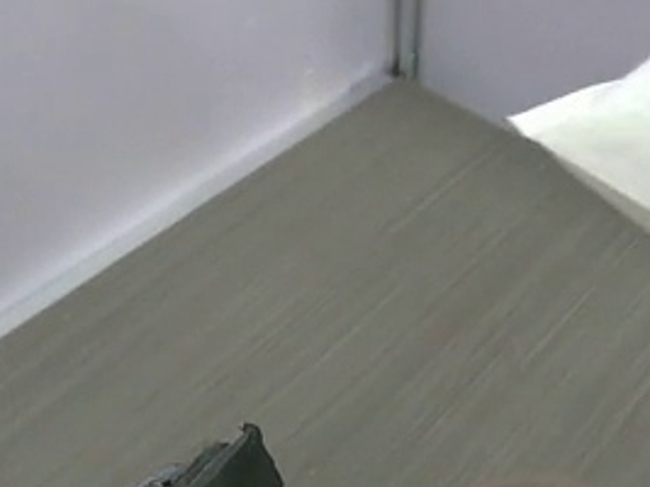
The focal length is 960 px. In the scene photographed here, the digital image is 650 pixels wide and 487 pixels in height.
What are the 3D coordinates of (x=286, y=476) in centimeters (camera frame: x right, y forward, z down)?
(-2.7, 67.5, 16.3)

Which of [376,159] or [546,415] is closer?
[546,415]

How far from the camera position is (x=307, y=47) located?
0.96m

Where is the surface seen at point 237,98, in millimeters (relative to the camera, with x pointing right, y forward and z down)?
(-75, 916, -129)

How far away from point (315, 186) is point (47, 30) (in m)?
0.27

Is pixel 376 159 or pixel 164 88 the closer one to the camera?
pixel 164 88

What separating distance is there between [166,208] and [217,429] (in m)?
0.25

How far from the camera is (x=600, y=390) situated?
717 millimetres

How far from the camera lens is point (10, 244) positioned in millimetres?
797

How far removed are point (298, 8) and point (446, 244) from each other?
0.26m

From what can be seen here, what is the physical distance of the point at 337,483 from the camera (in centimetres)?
66.9

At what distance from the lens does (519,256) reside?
833 millimetres

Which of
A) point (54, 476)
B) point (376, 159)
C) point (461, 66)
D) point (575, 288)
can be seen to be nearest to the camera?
point (54, 476)

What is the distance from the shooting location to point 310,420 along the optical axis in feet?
2.33

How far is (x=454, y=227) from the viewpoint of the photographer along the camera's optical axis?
2.830 ft

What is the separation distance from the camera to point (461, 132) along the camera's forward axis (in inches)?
38.11

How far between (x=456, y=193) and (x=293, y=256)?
16.9cm

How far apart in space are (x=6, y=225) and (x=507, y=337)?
395mm

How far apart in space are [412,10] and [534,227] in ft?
0.96

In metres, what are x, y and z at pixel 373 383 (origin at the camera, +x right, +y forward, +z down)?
(0.038, 0.734, 0.107)

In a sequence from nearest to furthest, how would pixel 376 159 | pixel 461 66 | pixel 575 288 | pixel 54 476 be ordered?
pixel 54 476 < pixel 575 288 < pixel 376 159 < pixel 461 66

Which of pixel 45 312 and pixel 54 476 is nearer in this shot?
pixel 54 476

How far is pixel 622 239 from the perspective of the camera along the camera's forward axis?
2.772 feet
